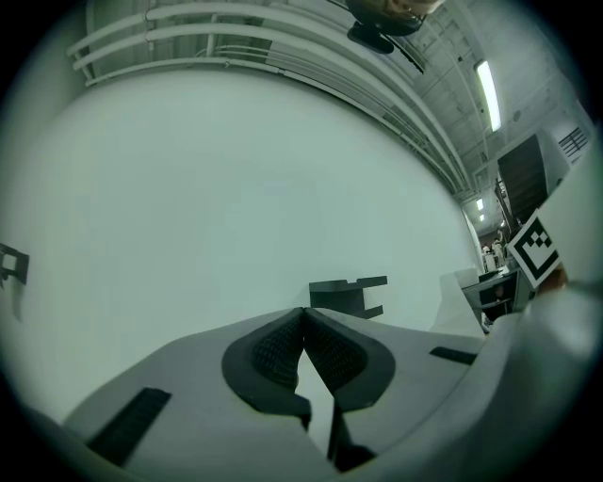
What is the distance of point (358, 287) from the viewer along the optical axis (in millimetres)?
271

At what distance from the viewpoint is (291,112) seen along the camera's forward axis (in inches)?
23.12

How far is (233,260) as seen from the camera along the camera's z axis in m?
0.284

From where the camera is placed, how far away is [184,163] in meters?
0.300

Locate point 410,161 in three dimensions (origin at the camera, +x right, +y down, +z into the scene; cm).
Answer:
(112.2, -80.7, 114.5)

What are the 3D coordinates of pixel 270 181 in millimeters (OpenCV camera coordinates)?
(-87, -168, 385)

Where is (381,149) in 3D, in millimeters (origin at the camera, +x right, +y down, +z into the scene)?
(587, -667, 863)

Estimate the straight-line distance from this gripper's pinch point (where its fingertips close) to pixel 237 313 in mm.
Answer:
221

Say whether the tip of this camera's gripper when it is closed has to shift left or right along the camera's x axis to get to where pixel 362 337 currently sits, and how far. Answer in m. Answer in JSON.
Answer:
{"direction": "right", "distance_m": 0.023}

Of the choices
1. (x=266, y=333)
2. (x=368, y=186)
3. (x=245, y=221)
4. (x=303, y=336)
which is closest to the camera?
(x=266, y=333)

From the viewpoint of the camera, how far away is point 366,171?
0.623m

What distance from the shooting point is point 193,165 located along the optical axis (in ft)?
1.015

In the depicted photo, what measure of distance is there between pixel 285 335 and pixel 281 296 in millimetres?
232

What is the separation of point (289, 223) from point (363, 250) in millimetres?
253

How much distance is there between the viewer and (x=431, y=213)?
894 millimetres

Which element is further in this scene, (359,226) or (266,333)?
(359,226)

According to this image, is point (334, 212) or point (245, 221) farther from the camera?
point (334, 212)

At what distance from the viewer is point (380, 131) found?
1.088m

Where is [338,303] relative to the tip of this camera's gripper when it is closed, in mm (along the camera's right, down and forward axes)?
(88, 112, 232)

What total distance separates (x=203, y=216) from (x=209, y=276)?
5.38 inches

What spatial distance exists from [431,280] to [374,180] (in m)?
0.618

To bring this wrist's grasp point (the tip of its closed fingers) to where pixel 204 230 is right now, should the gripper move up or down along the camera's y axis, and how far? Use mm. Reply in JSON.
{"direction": "up", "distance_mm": 74}

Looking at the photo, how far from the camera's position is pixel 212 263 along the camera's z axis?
0.871 feet

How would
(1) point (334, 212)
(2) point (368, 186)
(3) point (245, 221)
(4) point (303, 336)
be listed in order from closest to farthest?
(4) point (303, 336) < (3) point (245, 221) < (1) point (334, 212) < (2) point (368, 186)

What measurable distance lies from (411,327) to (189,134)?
42.76 inches

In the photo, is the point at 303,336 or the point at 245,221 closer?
the point at 303,336

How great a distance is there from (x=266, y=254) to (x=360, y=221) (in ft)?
1.123
